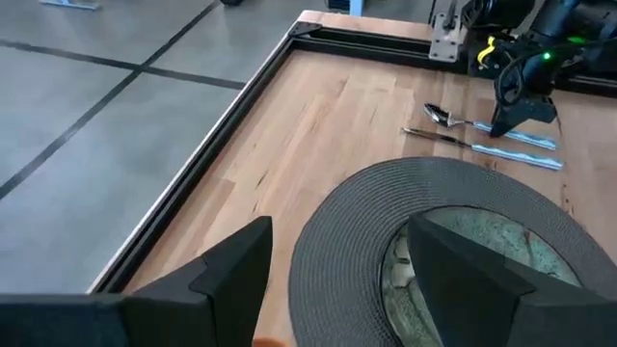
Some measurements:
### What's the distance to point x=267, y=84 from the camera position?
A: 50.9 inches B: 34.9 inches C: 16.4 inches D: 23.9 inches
D

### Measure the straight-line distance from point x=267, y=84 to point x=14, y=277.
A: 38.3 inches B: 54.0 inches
B

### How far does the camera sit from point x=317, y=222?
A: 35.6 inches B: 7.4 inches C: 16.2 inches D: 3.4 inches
C

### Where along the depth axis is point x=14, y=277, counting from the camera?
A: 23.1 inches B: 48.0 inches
B

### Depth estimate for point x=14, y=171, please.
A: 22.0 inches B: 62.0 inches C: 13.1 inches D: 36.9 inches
B

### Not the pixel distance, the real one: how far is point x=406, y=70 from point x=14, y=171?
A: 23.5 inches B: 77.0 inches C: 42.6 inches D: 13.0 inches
B

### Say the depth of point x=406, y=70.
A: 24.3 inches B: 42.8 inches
A

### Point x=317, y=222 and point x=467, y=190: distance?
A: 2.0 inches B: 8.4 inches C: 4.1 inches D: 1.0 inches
B

